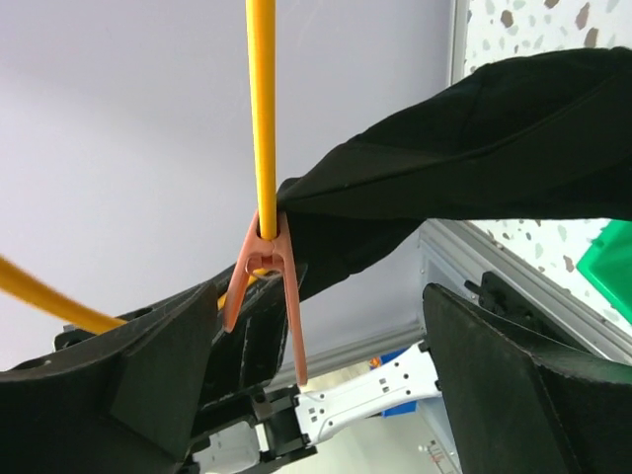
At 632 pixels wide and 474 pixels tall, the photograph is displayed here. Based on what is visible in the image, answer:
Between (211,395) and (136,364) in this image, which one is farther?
(211,395)

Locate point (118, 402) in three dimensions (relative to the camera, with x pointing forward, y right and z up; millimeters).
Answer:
(73, -39, -30)

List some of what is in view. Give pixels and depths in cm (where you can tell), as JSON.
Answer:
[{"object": "black underwear", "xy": [474, 148]}, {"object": "pink clip", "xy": [262, 267], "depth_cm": 16.0}]

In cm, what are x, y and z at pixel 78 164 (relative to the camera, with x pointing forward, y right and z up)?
(51.4, -32.8, 10.5)

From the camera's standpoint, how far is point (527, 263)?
498mm

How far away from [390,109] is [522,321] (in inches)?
14.30

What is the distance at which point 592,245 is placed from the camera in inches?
12.00

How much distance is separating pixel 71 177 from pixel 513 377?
0.594 metres

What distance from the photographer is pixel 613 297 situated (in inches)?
11.70

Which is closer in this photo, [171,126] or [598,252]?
[598,252]

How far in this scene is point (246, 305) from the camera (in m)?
0.179

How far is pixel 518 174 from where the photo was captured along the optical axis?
139 mm

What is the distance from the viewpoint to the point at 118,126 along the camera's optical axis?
50.6cm

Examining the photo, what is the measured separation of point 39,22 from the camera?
0.432 m

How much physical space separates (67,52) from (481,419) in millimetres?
562

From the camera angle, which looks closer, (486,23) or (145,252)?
(486,23)

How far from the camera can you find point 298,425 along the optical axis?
50.5cm

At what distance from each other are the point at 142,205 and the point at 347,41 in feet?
1.234
